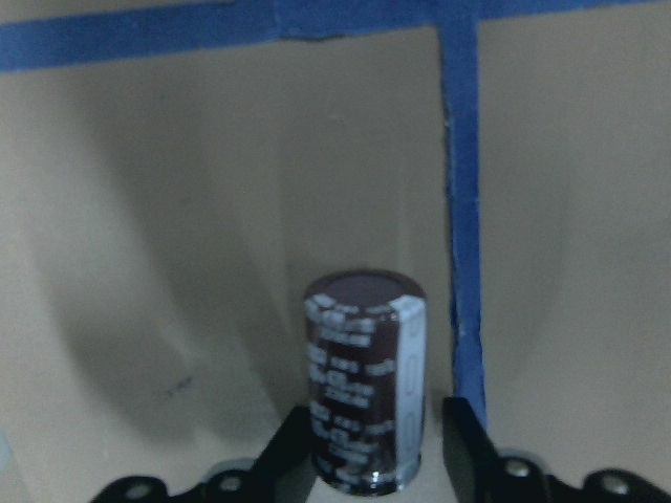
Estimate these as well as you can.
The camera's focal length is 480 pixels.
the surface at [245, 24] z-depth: 110 millimeters.
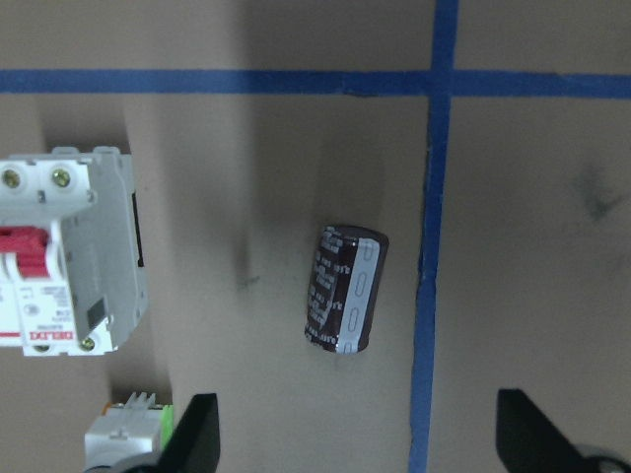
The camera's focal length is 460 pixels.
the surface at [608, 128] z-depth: 201 millimeters.
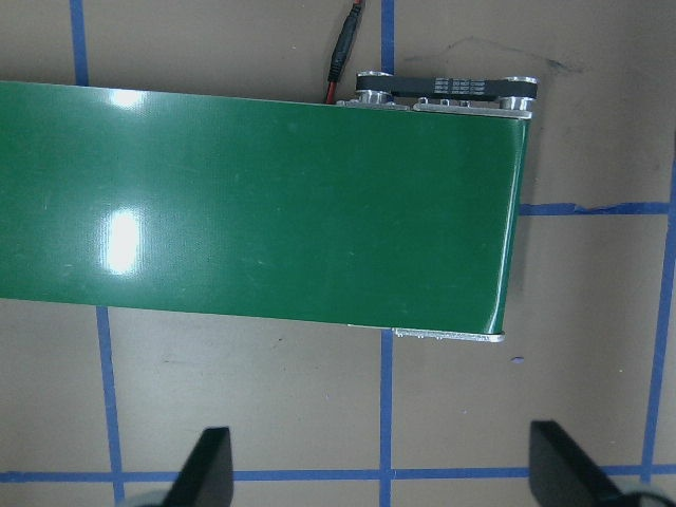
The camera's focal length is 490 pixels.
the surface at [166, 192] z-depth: 337 millimeters.
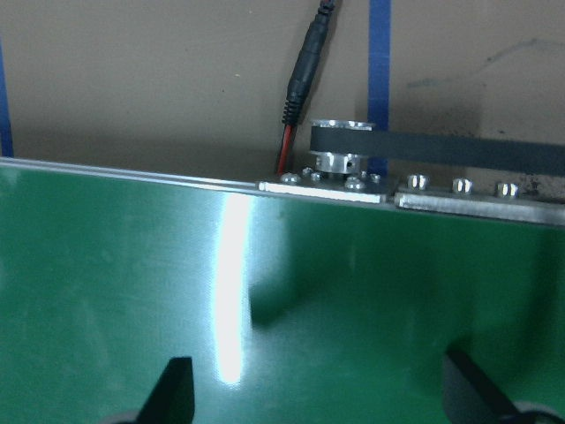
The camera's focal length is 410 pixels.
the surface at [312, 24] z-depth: 197 millimeters.
